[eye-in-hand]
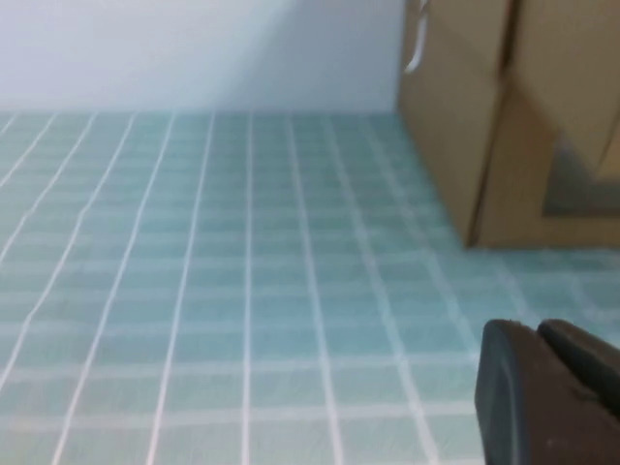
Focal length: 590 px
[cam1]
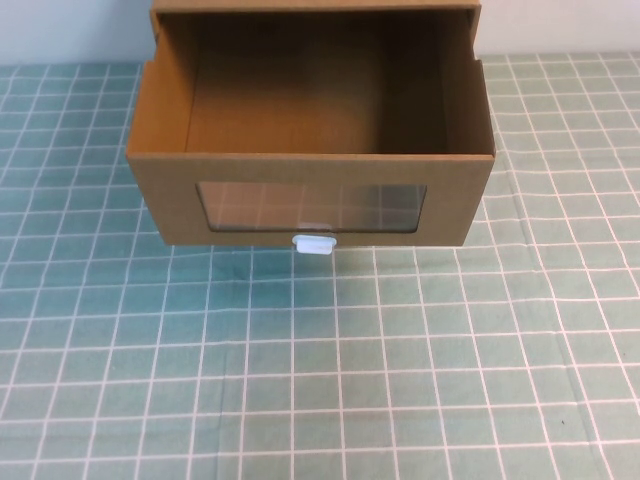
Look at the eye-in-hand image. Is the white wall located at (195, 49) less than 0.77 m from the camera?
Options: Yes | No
Yes
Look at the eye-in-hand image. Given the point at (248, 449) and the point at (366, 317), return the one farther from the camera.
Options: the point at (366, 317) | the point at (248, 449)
the point at (366, 317)
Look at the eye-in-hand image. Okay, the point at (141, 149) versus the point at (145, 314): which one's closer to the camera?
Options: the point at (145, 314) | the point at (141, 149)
the point at (145, 314)
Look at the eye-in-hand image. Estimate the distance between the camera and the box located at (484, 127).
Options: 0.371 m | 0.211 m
0.371 m
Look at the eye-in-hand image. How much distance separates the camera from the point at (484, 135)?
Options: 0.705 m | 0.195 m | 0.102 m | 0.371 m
0.371 m
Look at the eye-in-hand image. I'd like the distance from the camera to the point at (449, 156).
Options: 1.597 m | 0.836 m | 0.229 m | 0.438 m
0.438 m
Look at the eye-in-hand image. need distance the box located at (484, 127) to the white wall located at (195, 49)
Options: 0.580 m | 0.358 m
0.358 m
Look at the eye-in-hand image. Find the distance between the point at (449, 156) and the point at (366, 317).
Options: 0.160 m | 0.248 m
0.160 m
